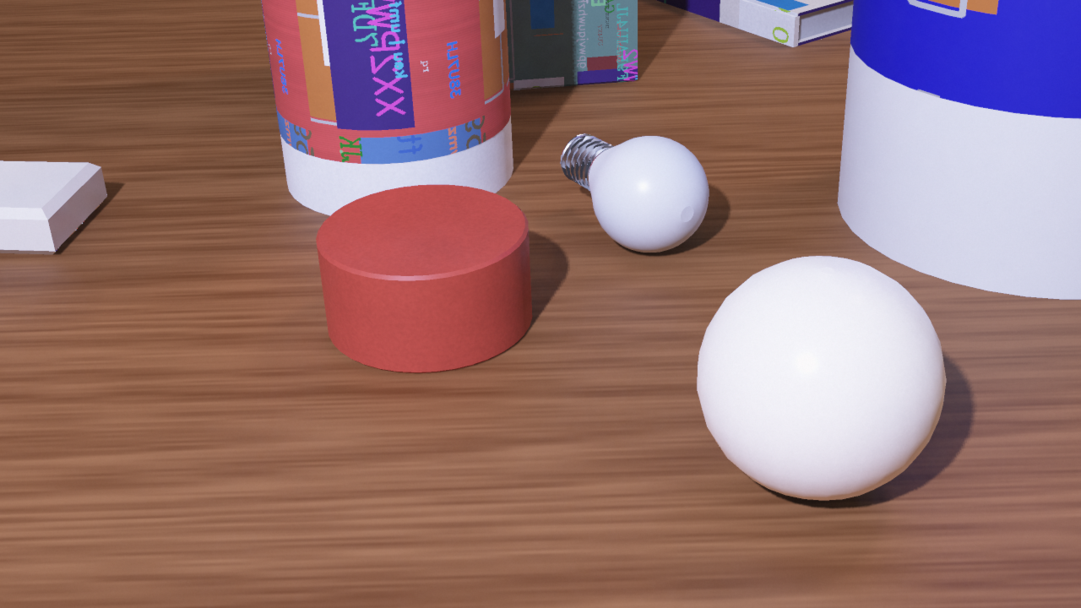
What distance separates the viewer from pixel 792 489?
0.21 metres

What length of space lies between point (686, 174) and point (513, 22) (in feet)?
0.39

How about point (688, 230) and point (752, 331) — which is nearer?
point (752, 331)

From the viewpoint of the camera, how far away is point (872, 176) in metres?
0.30

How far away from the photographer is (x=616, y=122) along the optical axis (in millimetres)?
372

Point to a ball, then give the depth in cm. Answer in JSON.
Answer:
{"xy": [821, 378], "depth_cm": 20.0}

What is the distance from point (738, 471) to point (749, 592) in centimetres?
3.1

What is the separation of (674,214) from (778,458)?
0.09 meters

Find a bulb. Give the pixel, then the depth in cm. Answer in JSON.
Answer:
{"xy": [640, 188], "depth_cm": 28.7}

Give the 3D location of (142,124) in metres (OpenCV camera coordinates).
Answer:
(-0.114, -0.051, 0.384)

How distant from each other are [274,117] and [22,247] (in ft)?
0.31

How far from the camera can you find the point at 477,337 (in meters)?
0.26

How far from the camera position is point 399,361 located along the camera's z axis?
10.27 inches

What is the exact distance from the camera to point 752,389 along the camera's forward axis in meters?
0.20

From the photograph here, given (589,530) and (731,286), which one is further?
(731,286)

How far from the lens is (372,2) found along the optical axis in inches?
11.66

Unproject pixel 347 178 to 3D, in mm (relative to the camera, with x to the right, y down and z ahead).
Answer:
(-46, -30, 319)

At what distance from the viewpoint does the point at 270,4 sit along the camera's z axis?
31.0 cm

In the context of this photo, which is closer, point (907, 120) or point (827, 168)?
point (907, 120)
